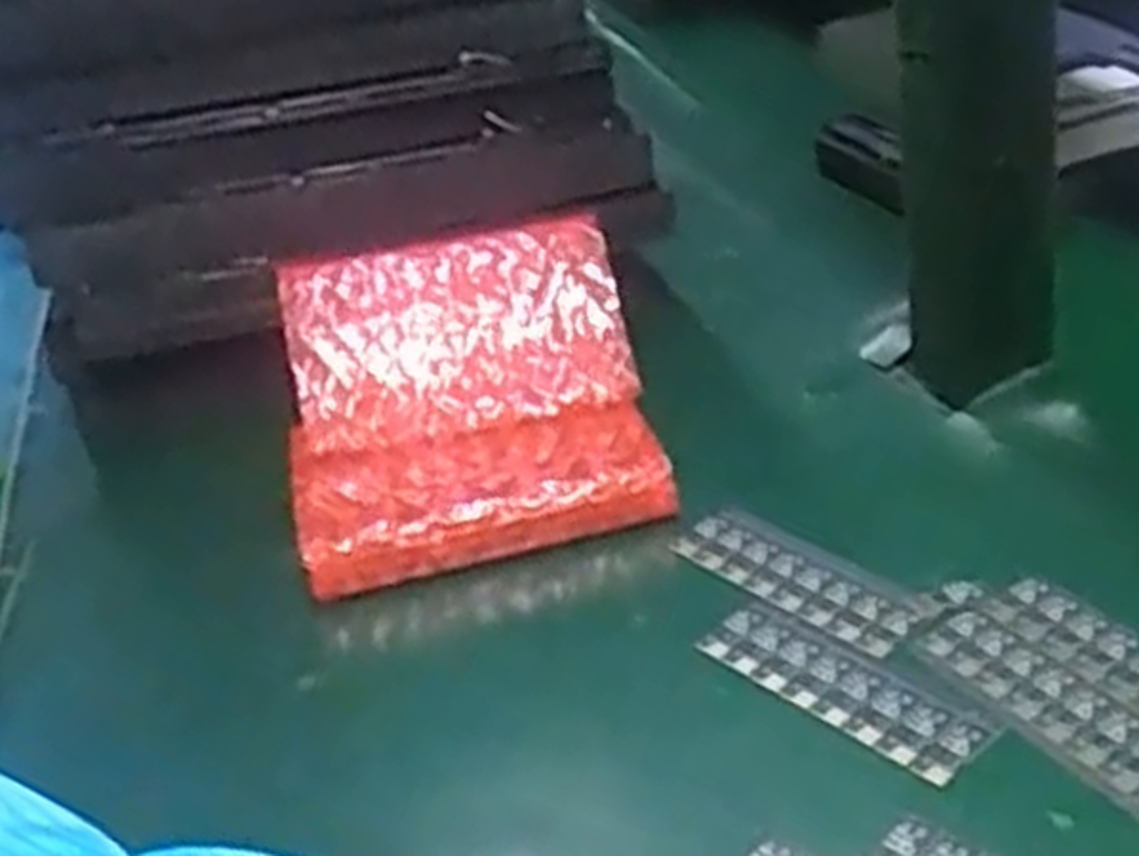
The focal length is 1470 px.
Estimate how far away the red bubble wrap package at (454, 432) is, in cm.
53.1
